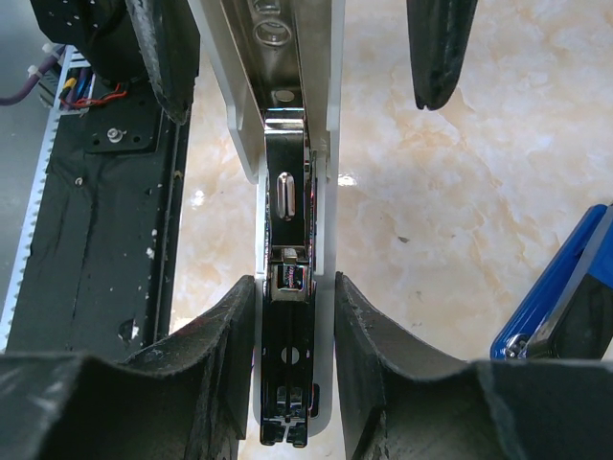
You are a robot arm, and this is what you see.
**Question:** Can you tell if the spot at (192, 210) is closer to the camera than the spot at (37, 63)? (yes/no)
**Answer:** yes

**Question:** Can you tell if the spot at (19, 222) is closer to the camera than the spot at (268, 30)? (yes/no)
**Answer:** no

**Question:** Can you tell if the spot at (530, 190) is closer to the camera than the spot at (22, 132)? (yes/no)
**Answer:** yes

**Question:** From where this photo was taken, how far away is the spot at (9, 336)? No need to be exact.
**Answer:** 305 millimetres

